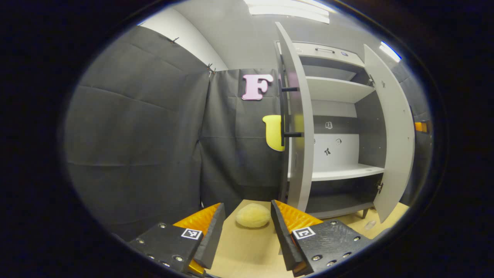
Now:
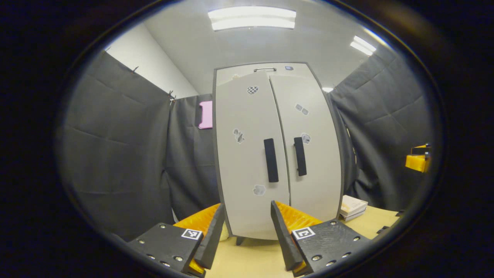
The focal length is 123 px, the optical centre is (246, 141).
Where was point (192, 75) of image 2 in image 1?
[228, 56]
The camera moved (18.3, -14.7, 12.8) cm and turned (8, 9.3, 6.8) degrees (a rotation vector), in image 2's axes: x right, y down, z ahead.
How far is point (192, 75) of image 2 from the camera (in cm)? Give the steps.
In image 1: (228, 56)
Lens distortion: too large to triangulate
Estimated depth: about 204.3 cm
